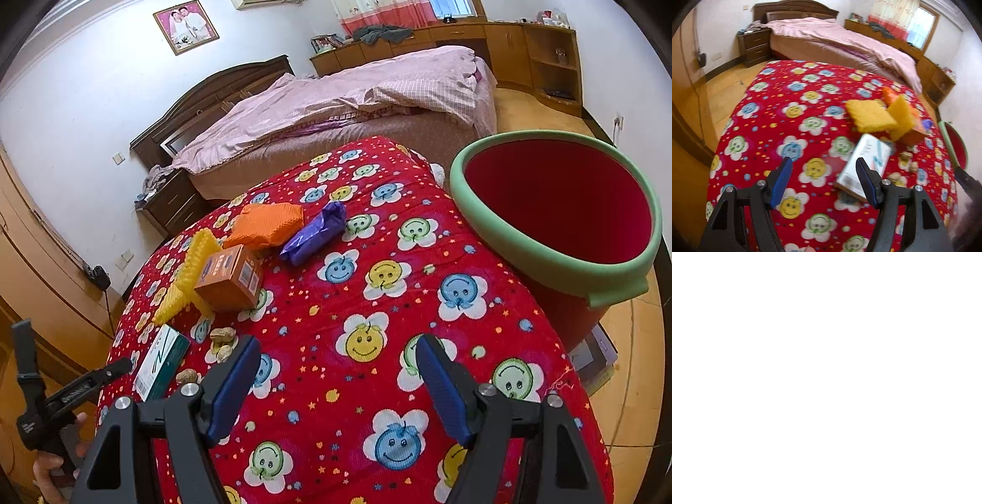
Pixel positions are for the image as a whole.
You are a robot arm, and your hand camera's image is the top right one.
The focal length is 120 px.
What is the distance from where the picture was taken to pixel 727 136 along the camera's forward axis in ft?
0.47

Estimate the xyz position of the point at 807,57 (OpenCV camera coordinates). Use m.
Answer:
(-0.187, -0.729, 1.059)

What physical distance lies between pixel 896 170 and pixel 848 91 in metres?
0.20

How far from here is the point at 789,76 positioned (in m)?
0.27

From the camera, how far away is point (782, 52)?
1218 millimetres

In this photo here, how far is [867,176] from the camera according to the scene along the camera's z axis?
85 mm

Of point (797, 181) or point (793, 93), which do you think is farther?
point (793, 93)

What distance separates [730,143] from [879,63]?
0.99 meters

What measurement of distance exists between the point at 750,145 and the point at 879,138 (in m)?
0.21

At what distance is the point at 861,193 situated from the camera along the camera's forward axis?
120 mm

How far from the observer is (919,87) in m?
0.66

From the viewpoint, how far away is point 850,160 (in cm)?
14.3

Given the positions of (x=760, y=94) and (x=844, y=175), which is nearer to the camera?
(x=844, y=175)

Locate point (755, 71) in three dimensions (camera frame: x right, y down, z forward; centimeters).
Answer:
(-88.7, -71.4, 119.9)

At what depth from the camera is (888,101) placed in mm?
256

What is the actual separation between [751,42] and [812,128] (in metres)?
1.68

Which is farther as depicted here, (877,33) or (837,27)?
(877,33)
